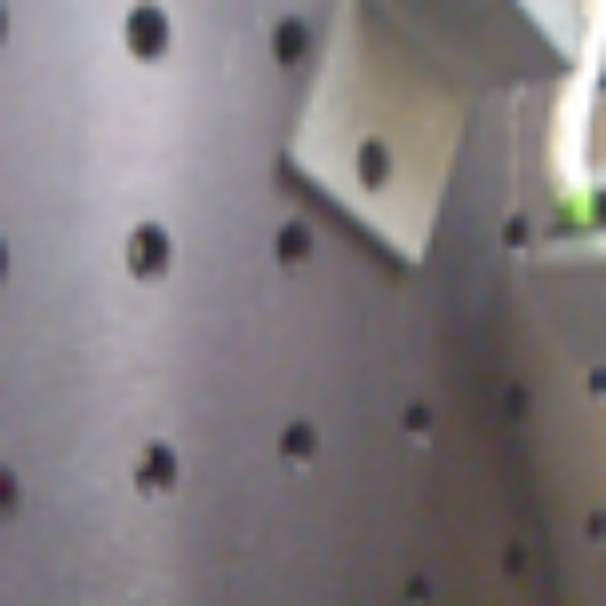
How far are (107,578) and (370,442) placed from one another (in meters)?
0.049

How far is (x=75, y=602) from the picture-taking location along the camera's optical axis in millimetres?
119

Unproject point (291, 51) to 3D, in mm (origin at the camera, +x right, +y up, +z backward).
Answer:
(-2, 33, -144)

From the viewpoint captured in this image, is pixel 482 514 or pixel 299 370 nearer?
pixel 299 370

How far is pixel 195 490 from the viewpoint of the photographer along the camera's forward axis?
0.420 ft

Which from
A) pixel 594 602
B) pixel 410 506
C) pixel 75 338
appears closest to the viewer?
pixel 75 338

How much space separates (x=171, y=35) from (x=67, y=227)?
27 millimetres

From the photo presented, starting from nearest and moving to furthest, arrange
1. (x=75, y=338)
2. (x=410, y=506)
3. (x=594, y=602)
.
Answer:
(x=75, y=338), (x=410, y=506), (x=594, y=602)

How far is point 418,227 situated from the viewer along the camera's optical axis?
0.471ft

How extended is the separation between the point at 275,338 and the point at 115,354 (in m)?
0.027

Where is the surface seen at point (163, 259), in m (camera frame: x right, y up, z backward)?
(-0.021, 0.005, -0.127)

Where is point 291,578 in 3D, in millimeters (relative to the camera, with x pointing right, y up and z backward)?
(-2, -34, -137)

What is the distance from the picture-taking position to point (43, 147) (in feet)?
0.375

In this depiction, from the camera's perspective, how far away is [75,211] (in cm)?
11.7

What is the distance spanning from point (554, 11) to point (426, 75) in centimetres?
2.6

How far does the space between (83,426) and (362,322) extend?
0.162 feet

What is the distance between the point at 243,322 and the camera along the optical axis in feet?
0.431

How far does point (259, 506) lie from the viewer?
0.134 metres

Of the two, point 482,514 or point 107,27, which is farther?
point 482,514

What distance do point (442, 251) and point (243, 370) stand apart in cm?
4.2

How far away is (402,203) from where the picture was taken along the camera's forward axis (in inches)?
5.58

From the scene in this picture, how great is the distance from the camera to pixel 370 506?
5.70 inches

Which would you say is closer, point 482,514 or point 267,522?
point 267,522
